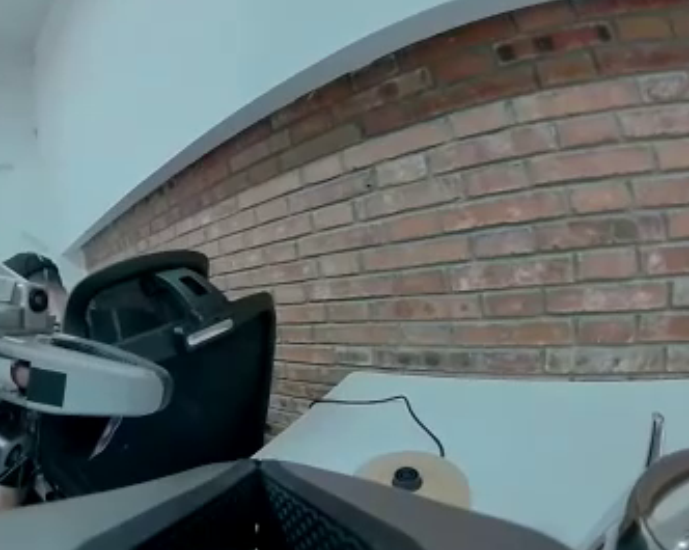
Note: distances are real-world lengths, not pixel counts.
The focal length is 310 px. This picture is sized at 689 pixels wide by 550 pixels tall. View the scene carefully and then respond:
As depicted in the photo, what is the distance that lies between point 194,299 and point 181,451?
0.858 ft

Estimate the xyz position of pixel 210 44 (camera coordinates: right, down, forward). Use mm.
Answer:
(-319, -627, 697)

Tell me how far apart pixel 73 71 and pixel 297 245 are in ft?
5.431

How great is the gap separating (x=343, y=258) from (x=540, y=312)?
1.465 ft

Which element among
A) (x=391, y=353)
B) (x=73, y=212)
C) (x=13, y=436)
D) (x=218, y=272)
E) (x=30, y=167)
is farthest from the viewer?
(x=30, y=167)

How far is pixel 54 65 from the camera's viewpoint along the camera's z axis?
4.162 ft

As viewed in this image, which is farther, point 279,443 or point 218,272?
point 218,272

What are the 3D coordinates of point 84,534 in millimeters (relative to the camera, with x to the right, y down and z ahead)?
(-48, 51, 35)

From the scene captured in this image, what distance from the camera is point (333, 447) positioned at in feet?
1.600

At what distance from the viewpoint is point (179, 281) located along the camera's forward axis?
407 mm

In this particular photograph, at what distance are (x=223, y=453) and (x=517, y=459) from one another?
0.509 meters

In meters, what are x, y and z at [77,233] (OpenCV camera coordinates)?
(-1.428, -0.268, 1.326)

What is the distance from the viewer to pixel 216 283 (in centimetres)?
102.7

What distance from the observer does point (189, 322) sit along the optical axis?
0.386 metres

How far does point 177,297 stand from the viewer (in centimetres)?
39.4

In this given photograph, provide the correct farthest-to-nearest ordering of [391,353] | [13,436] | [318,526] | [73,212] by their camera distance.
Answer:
[73,212], [391,353], [13,436], [318,526]

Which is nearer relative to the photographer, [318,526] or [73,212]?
[318,526]

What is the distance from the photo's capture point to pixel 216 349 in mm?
476

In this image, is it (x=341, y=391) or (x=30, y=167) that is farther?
(x=30, y=167)

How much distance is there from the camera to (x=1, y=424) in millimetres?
108

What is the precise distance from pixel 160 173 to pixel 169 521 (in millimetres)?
1109

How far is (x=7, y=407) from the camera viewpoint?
0.380ft

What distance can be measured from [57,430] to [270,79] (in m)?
0.734
